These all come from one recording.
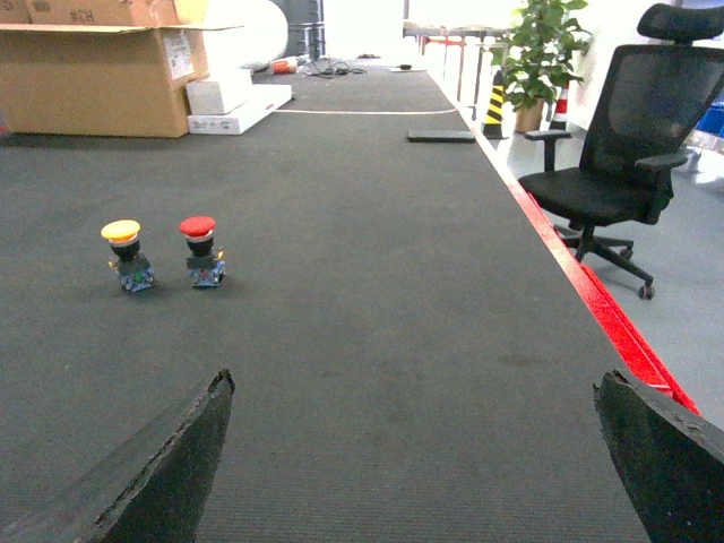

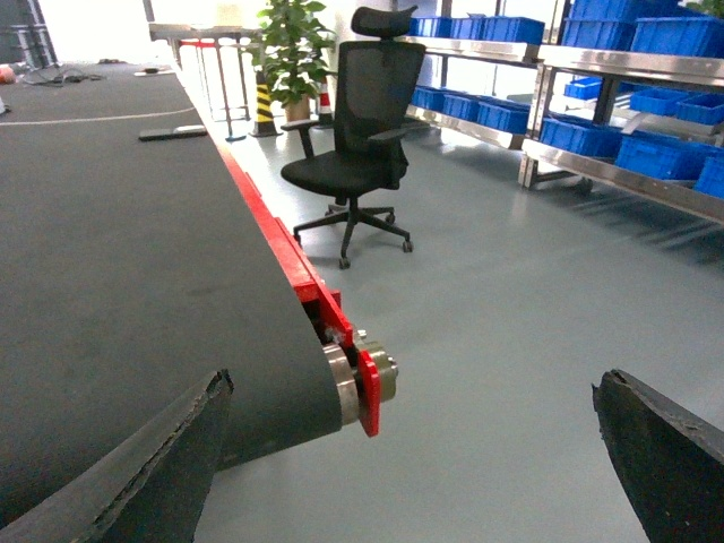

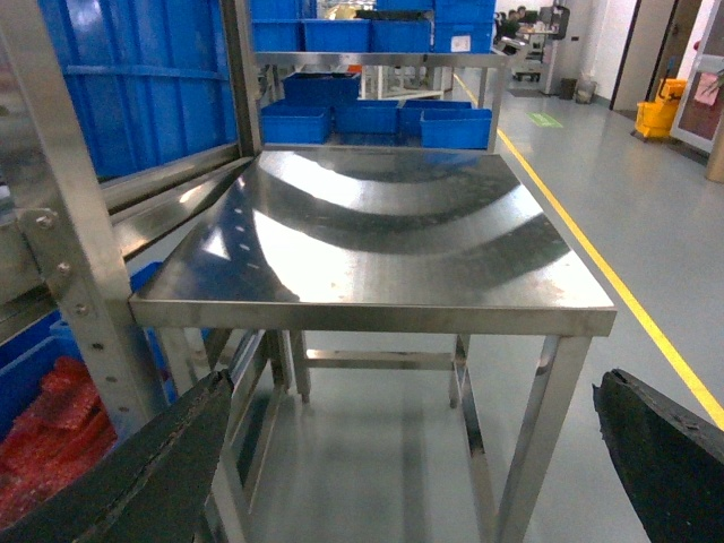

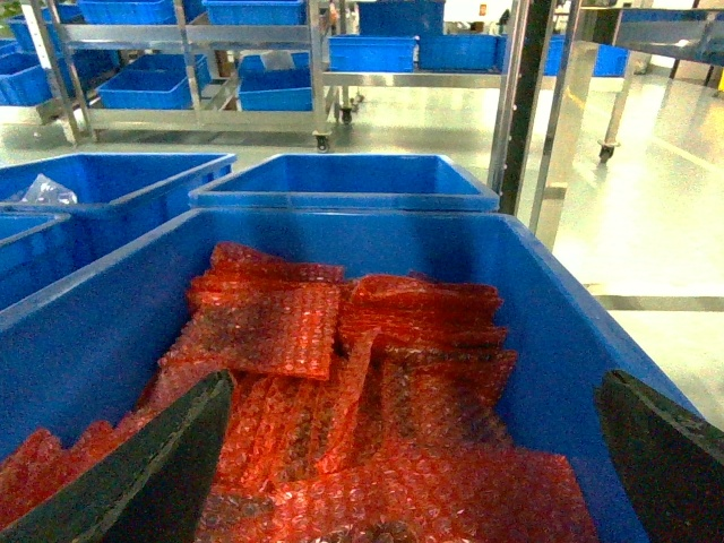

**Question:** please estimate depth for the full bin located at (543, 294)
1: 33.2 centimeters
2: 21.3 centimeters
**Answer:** 1

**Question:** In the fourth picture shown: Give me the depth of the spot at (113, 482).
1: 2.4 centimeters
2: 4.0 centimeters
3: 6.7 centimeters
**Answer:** 3

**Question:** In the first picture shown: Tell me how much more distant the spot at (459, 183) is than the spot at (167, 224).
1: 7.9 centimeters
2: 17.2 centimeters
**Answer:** 2

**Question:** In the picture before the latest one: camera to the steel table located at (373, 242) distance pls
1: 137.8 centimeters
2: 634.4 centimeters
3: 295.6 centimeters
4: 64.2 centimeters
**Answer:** 4

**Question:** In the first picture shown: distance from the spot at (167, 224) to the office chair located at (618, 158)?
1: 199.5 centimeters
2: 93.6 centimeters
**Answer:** 1

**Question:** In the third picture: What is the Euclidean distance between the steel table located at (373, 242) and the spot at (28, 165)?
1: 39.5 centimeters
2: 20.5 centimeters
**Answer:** 1

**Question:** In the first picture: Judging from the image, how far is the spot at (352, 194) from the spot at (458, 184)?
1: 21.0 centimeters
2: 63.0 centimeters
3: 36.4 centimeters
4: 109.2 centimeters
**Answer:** 1

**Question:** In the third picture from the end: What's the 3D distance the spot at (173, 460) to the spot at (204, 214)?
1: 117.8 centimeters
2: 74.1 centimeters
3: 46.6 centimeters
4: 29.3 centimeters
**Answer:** 2

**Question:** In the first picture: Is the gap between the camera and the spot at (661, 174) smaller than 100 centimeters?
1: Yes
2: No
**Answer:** 2

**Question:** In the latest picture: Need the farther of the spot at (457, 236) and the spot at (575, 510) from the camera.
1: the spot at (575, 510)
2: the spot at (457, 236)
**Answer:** 2

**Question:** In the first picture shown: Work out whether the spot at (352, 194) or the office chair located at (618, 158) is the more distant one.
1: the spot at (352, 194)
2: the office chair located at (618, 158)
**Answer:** 2

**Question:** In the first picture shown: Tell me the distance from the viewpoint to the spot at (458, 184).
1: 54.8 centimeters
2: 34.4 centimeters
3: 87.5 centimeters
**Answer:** 3

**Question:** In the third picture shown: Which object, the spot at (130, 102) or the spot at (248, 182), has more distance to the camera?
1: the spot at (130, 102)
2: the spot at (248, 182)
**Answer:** 2

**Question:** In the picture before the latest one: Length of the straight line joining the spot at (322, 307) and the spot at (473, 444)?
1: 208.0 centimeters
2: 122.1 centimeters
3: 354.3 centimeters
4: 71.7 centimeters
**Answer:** 4

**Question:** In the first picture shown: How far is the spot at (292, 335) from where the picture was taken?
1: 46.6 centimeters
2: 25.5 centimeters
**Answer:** 1

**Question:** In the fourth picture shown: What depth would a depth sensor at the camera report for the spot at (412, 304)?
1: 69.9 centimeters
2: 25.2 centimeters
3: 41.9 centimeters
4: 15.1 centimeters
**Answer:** 3

